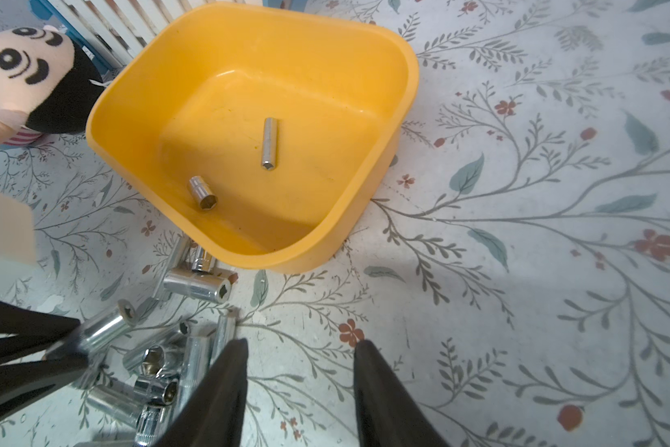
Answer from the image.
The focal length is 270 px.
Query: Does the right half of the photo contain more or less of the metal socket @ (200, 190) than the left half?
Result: Less.
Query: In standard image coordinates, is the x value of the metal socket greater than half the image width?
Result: No.
